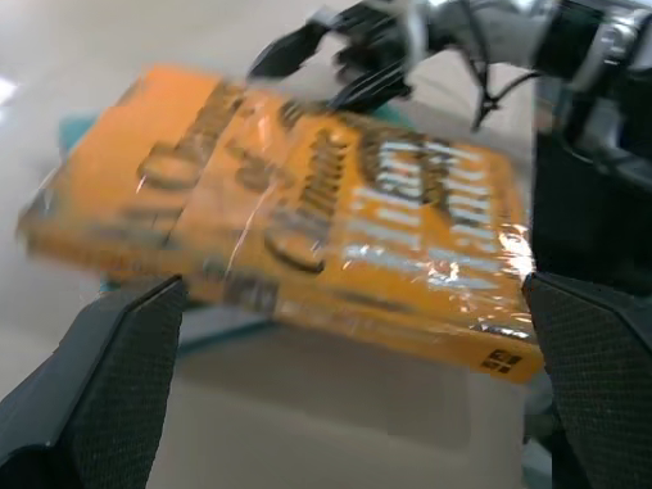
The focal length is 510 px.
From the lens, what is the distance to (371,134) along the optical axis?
30.6cm

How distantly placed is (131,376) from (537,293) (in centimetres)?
7.6

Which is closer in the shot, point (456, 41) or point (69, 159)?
point (69, 159)

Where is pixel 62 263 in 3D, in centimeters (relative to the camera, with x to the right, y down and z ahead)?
(-11.3, 0.8, 21.1)

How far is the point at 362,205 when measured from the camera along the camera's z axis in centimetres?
25.8

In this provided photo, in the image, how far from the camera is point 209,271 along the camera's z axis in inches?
8.29

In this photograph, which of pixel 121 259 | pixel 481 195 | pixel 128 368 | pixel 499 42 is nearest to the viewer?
pixel 128 368

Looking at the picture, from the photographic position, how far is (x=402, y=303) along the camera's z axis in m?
0.216

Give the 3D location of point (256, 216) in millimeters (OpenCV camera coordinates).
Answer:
(-33, -13, 236)

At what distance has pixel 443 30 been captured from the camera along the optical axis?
0.397 metres

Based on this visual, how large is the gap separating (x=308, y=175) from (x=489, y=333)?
0.392ft

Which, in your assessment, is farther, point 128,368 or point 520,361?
point 520,361

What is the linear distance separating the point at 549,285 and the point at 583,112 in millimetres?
367

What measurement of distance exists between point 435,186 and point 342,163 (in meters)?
0.053

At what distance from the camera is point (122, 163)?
0.243 m

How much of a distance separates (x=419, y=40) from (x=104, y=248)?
0.906 feet

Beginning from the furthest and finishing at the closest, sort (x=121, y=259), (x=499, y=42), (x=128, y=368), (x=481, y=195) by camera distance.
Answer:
(x=499, y=42), (x=481, y=195), (x=121, y=259), (x=128, y=368)

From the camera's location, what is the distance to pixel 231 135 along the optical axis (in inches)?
10.90

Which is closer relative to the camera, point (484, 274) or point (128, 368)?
point (128, 368)

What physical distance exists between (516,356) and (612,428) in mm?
150

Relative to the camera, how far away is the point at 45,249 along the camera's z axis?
0.209 meters

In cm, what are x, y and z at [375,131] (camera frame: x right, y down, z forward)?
(3.0, -6.8, 30.9)

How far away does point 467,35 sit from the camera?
0.401 meters
